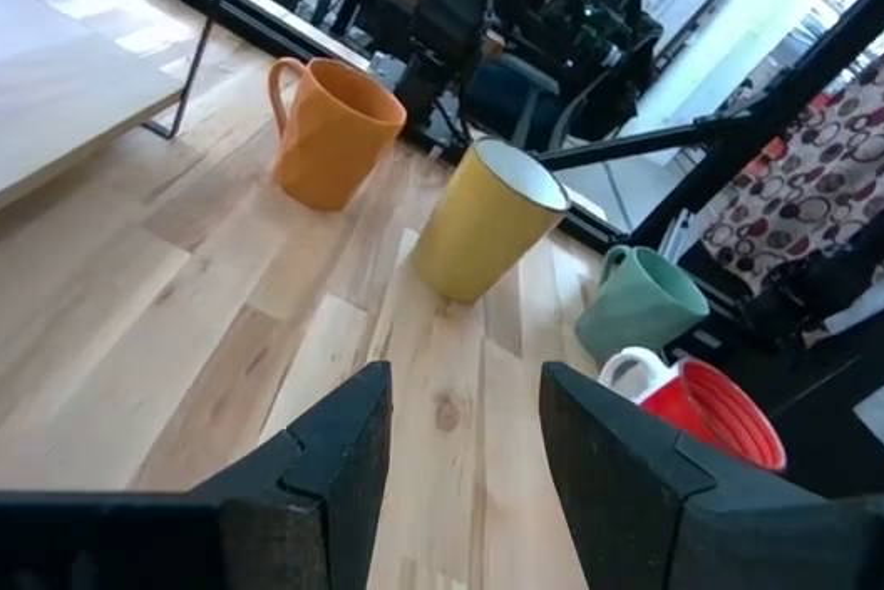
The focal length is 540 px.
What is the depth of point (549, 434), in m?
0.099
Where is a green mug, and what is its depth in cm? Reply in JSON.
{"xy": [648, 305], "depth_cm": 48.7}
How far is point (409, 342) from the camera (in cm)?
40.6
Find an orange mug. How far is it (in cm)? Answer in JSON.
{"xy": [340, 128], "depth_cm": 41.3}
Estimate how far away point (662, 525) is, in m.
0.063
